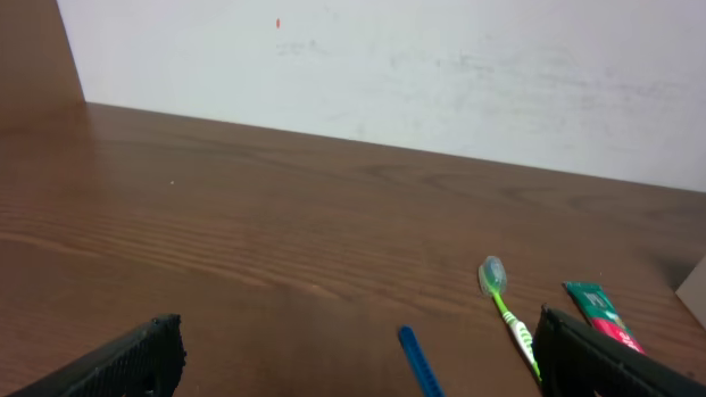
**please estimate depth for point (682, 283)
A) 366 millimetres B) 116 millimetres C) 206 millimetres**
A

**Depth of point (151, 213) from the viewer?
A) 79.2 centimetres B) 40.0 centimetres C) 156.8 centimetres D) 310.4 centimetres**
B

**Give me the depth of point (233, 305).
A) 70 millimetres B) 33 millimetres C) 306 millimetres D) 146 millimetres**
C

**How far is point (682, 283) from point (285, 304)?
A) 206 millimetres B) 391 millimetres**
B

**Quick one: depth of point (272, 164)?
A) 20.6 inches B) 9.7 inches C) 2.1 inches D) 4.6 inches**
A

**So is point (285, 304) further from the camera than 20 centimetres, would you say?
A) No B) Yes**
B

